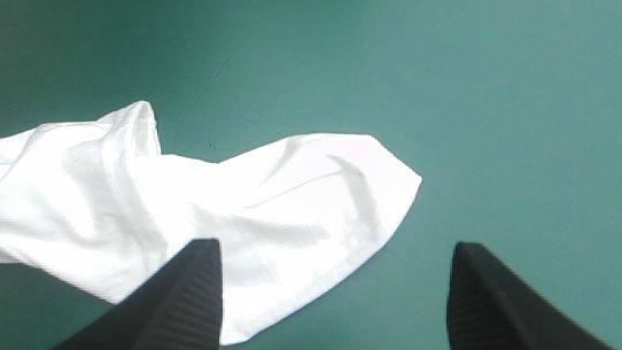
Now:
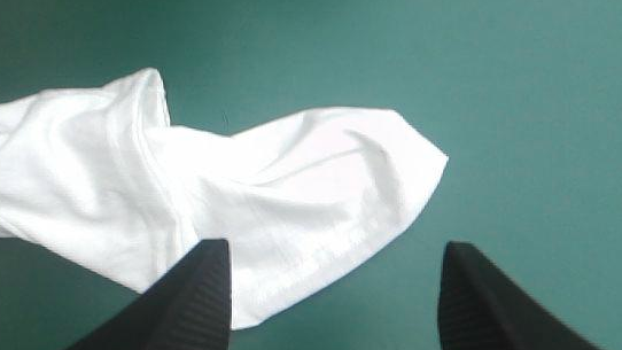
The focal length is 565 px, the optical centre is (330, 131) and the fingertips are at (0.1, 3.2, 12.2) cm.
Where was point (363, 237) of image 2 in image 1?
[344, 254]
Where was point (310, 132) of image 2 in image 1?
[292, 157]
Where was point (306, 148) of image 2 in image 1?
[290, 172]
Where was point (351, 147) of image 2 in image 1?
[331, 170]
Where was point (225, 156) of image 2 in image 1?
[213, 181]
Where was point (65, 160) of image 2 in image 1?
[64, 187]
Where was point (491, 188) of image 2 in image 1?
[463, 205]
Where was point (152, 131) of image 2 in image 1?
[144, 159]
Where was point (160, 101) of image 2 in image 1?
[151, 131]
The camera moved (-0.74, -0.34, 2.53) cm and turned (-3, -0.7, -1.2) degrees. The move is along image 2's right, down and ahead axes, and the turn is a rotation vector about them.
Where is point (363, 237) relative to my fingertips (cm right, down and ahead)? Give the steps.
In image 1: (344, 254)
Lens distortion: small, but the point shifts too little to triangulate reliably
Estimated depth ≈ 32.6 cm
Right of the camera = (x - centre x) * depth / focal length = (363 - 330) * 32.6 / 565 = 1.9 cm
Down from the camera = (y - centre y) * depth / focal length = (237 - 131) * 32.6 / 565 = 6.1 cm
Offset = (right, down, depth) - fingertips = (1.9, 6.1, 32.6) - (0.1, 3.2, 12.2) = (1.8, 2.9, 20.4) cm
If I closed now, would that point be between the fingertips? no
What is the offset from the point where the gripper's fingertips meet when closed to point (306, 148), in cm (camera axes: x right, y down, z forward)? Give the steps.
In image 1: (290, 172)
Lens distortion: small, but the point shifts too little to triangulate reliably
Estimated depth ≈ 33.1 cm
Right of the camera = (x - centre x) * depth / focal length = (306 - 330) * 33.1 / 565 = -1.4 cm
Down from the camera = (y - centre y) * depth / focal length = (148 - 131) * 33.1 / 565 = 1.0 cm
Offset = (right, down, depth) - fingertips = (-1.4, 1.0, 33.1) - (0.1, 3.2, 12.2) = (-1.5, -2.2, 20.9) cm
If I closed now, would that point be between the fingertips? no
